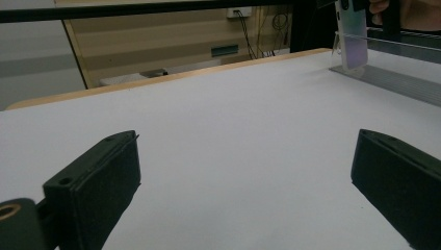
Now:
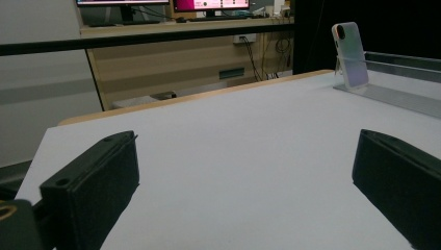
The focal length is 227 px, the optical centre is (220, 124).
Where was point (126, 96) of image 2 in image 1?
[111, 74]
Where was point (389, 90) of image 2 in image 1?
[393, 73]
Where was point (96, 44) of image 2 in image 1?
[73, 14]
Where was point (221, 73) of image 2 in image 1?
[213, 50]
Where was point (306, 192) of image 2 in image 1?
[282, 209]
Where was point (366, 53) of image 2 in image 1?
[369, 29]
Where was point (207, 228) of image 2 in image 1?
out of view
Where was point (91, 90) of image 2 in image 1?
[71, 66]
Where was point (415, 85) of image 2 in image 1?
[425, 69]
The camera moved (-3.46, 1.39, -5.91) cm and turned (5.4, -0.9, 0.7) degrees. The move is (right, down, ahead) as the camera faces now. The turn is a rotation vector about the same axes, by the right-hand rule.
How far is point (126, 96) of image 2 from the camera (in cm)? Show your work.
Match in image 1: (111, 74)
Lens distortion: small
With the camera's turn undone = (111, 74) rotated by (-5.4, 0.9, -0.7) degrees = (117, 98)
Disparity in x = 117 - 126 = -9 px, too small to triangulate
Estimated depth ~ 143.8 cm
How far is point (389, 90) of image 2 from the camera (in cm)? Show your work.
Match in image 1: (393, 73)
Lens distortion: small
With the camera's turn undone = (393, 73) rotated by (-5.4, 0.9, -0.7) degrees = (395, 92)
Disparity in x = 395 - 389 = 6 px, too small to triangulate
Estimated depth ~ 41.8 cm
